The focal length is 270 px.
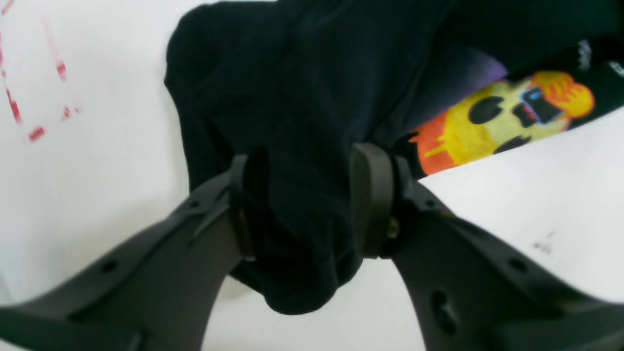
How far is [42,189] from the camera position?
0.847 ft

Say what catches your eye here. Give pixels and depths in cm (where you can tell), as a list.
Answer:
- T-shirt (312, 97)
- white bench (536, 195): 18.9 cm

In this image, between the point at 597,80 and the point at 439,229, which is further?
the point at 597,80

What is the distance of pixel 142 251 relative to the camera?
62 mm

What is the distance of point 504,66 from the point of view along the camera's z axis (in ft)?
0.528

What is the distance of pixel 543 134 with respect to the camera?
0.162 meters

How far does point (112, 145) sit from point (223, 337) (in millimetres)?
208

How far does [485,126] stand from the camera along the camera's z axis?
168 millimetres

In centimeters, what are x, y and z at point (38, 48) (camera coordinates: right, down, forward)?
(-25.5, -11.8, 23.5)

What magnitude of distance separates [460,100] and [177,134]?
0.726ft

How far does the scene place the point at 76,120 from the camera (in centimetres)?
24.0

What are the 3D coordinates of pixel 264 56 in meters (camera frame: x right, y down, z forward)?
(-0.034, -0.078, 0.169)

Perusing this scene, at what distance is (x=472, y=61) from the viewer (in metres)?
0.162

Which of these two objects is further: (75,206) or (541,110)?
(75,206)

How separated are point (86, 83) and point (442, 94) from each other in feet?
0.969

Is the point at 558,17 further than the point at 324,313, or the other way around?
the point at 324,313

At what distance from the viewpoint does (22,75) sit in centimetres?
24.2

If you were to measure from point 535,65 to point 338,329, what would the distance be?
9.61 inches
